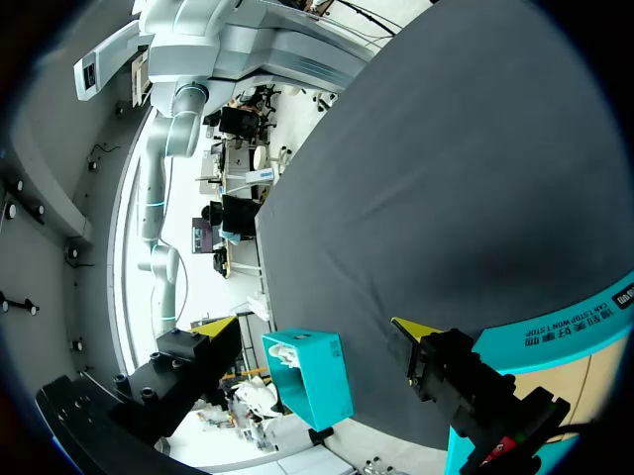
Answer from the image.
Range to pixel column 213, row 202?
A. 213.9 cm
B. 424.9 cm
A.
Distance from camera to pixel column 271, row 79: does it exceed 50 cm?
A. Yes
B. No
A.
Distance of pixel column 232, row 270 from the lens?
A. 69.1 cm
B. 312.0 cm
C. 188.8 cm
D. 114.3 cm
B.
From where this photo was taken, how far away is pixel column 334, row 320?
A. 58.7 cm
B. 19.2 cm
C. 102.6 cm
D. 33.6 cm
A.
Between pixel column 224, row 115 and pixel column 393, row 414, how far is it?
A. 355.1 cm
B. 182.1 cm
A.
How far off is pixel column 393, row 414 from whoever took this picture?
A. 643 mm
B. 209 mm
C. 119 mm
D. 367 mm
D.
